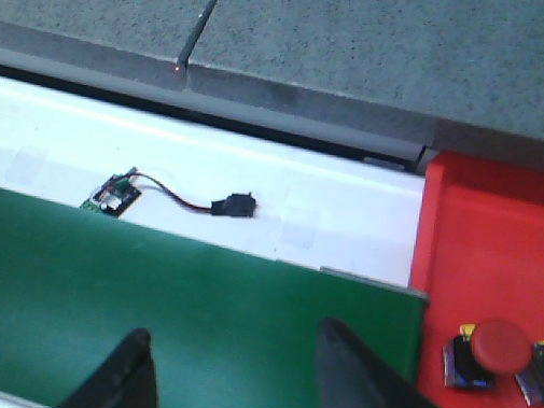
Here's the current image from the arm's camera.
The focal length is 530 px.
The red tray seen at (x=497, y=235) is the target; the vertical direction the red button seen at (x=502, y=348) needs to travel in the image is up.
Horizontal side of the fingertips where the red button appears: right
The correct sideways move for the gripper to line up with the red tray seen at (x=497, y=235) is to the right.
